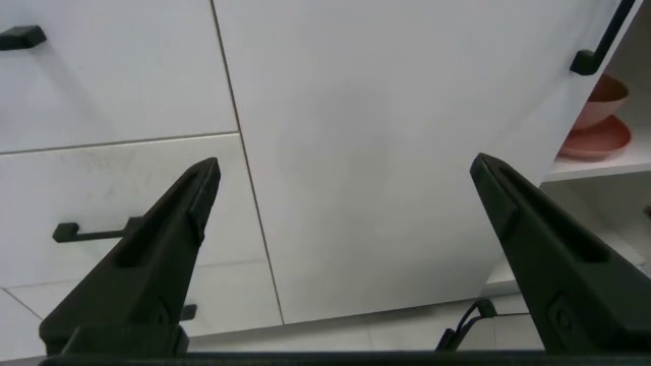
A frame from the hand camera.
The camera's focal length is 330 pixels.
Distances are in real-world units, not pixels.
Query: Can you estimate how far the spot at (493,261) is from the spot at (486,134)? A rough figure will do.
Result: It's about 273 millimeters.
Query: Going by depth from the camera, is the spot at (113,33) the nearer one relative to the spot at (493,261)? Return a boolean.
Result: true
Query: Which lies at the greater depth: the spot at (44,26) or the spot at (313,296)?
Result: The spot at (313,296) sits farther back.
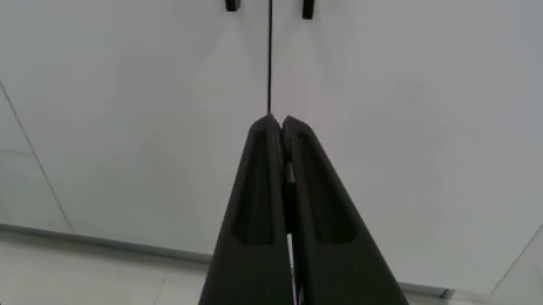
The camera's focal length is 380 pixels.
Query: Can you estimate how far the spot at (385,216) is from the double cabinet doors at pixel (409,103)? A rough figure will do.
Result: It's about 205 millimeters.
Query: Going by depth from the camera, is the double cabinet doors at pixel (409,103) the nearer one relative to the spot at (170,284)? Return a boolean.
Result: true
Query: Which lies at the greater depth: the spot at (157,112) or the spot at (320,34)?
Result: The spot at (157,112) sits farther back.
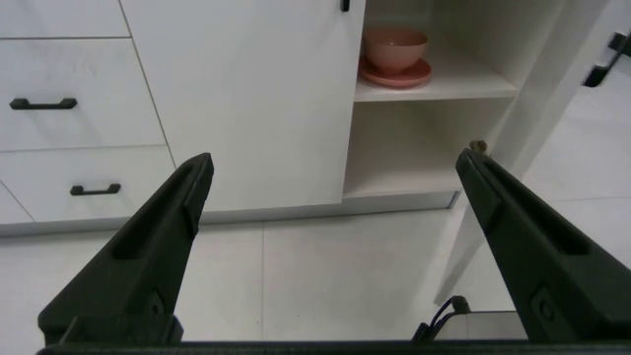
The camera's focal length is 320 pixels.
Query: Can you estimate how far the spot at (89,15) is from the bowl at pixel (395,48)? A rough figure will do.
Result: It's about 561 millimeters.
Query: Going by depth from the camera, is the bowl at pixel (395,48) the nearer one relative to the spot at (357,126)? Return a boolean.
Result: true
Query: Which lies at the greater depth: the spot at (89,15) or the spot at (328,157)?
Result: The spot at (328,157) sits farther back.
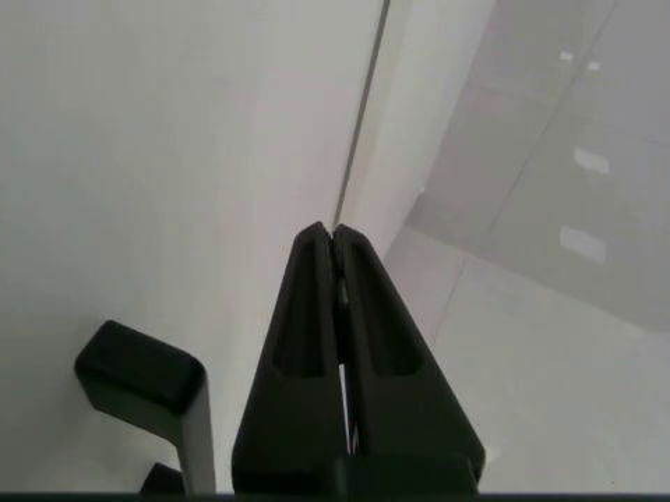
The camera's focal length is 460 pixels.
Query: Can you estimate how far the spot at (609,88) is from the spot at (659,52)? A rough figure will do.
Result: It's about 84 millimeters.
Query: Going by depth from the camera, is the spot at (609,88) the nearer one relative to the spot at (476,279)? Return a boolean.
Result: true
